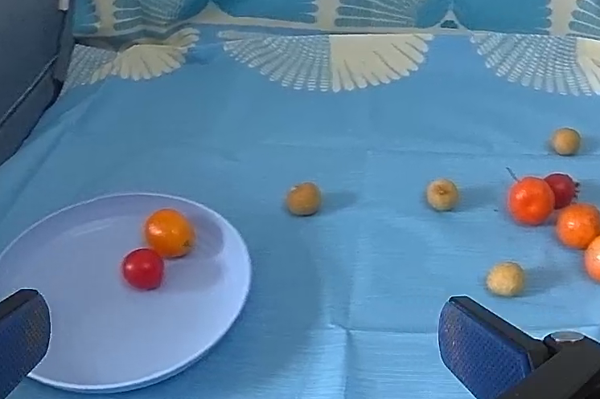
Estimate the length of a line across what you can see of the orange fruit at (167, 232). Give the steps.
Physical size ≈ 4.0 cm
Edge pixels: (150, 215), (187, 252)
Size in the image = sqrt((187 - 150)^2 + (252 - 215)^2) = 52 px
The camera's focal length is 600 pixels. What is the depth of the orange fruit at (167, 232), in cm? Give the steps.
Depth = focal length * physical size / size in the image = 600 * 4.0 / 52 = 46.2 cm
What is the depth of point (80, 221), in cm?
47.2
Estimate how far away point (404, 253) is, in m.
0.43
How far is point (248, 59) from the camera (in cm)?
69.4
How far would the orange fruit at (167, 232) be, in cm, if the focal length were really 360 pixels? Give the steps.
Depth = focal length * physical size / size in the image = 360 * 4.0 / 52 = 27.7 cm
